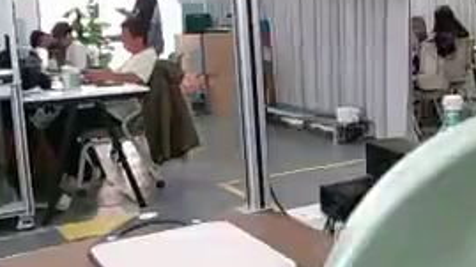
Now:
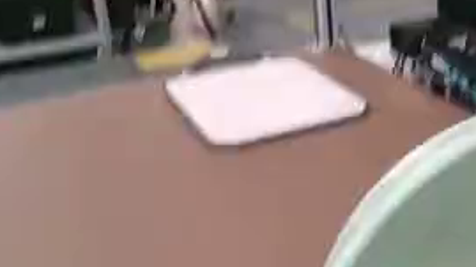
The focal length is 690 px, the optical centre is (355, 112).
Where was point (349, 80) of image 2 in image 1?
[279, 242]
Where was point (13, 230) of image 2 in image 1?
out of view
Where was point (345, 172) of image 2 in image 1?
out of view
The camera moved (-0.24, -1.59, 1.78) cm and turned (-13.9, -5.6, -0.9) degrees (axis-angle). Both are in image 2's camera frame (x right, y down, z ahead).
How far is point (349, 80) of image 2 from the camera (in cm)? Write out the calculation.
Match in image 1: (279, 242)
Lens distortion: small
Corrected for the turn = (279, 242) rotated by (13.9, 5.6, 0.9) degrees = (347, 72)
Disparity in y = 72 - 80 = -8 px, too small to triangulate
Estimated depth ≈ 105.2 cm
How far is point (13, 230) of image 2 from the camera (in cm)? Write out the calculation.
Match in image 1: out of view, so can't triangulate
Estimated depth ≈ 70.0 cm
